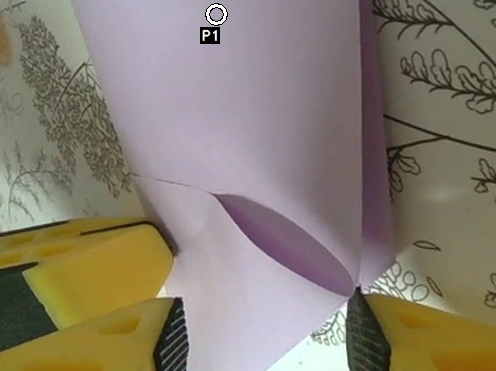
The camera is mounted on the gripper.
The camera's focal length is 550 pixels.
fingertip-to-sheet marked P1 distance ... 2.3 in
